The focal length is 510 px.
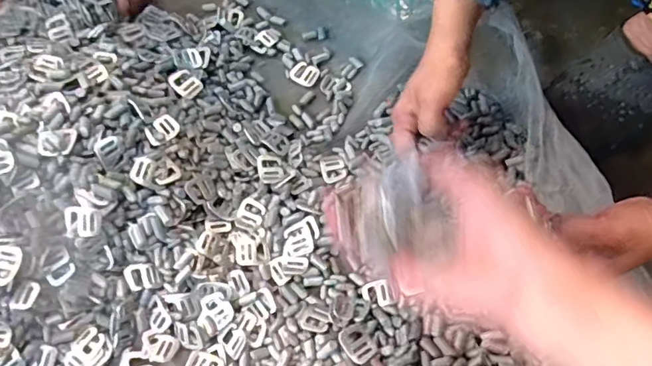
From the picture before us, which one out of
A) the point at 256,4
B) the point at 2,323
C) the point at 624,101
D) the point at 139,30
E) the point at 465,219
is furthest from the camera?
the point at 256,4

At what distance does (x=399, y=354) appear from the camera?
44.6 centimetres

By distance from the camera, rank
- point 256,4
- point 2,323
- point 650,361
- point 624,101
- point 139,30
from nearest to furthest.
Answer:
point 650,361, point 2,323, point 624,101, point 139,30, point 256,4

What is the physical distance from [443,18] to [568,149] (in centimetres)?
17.0

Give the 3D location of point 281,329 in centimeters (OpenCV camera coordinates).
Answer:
(-4.2, 13.7, 47.6)

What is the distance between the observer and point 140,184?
0.486m

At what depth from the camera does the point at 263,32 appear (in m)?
0.641

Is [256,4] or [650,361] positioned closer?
[650,361]

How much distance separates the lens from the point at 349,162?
55.7cm

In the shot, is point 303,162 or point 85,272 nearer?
point 85,272

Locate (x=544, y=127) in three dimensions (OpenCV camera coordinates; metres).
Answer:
(0.212, -0.054, 0.498)

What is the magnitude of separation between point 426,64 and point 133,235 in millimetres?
310

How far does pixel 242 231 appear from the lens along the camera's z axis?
519 millimetres

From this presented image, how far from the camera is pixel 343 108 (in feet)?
1.924

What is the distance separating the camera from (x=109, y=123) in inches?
19.46

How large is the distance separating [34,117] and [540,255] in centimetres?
44.6

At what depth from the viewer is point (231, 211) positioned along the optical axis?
0.521 m

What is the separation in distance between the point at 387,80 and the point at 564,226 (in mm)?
280

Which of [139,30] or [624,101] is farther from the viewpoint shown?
[139,30]

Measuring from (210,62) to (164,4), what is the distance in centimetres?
15.0

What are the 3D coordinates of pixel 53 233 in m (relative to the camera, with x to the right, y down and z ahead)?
(-0.249, 0.046, 0.468)

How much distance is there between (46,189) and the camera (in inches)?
18.59

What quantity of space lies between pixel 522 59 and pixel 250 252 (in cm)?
33.2
